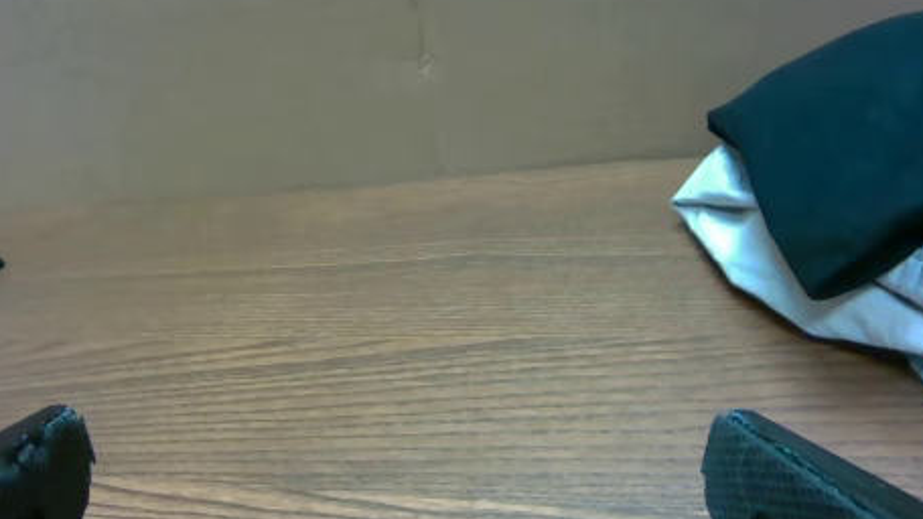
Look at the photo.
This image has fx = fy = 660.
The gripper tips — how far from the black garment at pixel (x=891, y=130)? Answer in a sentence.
The straight-line distance between the gripper tips and the black garment at pixel (x=891, y=130) is 30.7 cm.
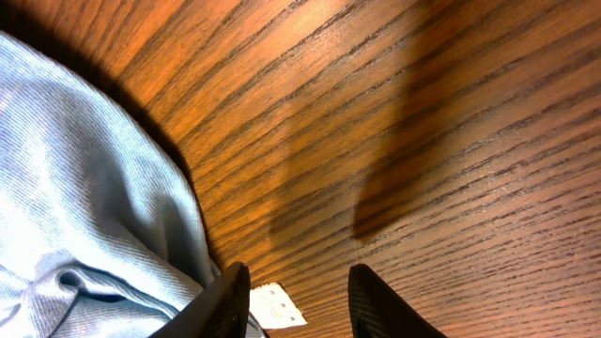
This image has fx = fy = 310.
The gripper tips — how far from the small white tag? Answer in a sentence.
The straight-line distance between the gripper tips and the small white tag is 5.2 cm.
